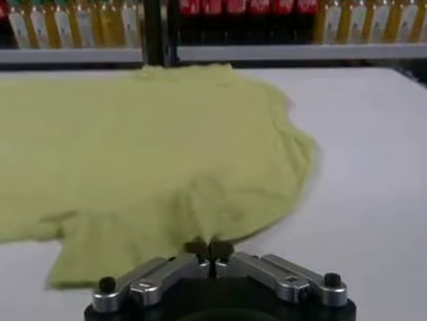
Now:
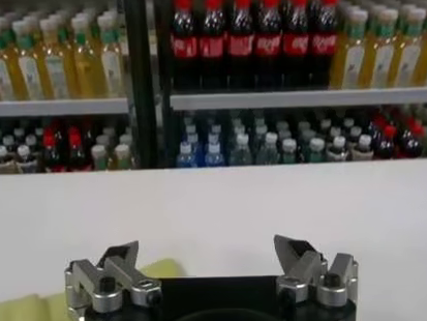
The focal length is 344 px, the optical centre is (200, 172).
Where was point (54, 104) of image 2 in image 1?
[82, 52]
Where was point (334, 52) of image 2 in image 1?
[315, 11]
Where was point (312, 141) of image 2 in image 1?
hidden
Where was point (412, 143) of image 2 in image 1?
hidden
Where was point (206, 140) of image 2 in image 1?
hidden
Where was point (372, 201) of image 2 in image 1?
[303, 85]
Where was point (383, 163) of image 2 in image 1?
[321, 70]
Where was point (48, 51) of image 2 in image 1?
[78, 7]
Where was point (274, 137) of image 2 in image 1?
hidden
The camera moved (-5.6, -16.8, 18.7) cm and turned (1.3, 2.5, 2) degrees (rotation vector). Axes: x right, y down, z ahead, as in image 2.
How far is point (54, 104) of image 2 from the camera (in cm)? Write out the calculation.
Same point in image 1: (82, 52)
Lens distortion: small
Without the rotation = (82, 52) rotated by (-1.3, -2.5, -2) degrees = (62, 63)
Disparity in y = 63 - 104 = -41 px
Pixels from centre = 63 - 172 = -109 px
Depth = (focal length × move down - pixels from centre × move ahead) / disparity = (344 × (-16.8) - (-109) × 18.7) / (-41) = (-5779.2 - (-2038.3)) / (-41) = -3740.9 / (-41) = 91.2 cm
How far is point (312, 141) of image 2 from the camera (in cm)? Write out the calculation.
Same point in image 1: hidden, so can't triangulate
Depth by eye ≈ 99.3 cm
